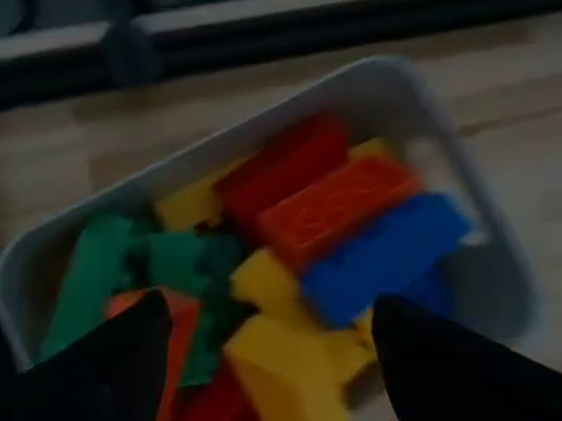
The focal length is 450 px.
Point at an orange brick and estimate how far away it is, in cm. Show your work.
Location: (319, 216)
Edges: (272, 248), (397, 163)
Span in pixels = sqrt((397 - 272)^2 + (248 - 163)^2) = 151 px
Physical span: about 6.6 cm
Distance from the camera = focal length * physical span / span in pixels = 450 * 6.6 / 151 = 19.7 cm
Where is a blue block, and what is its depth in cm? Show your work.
Location: (374, 265)
Edges: (316, 307), (453, 208)
Span in pixels = sqrt((453 - 316)^2 + (307 - 208)^2) = 169 px
Physical span: about 6.1 cm
Distance from the camera = focal length * physical span / span in pixels = 450 * 6.1 / 169 = 16.2 cm
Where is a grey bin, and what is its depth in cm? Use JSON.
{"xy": [374, 92], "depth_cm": 20.2}
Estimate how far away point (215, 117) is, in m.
0.26
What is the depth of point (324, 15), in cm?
25.4
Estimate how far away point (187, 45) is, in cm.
24.2
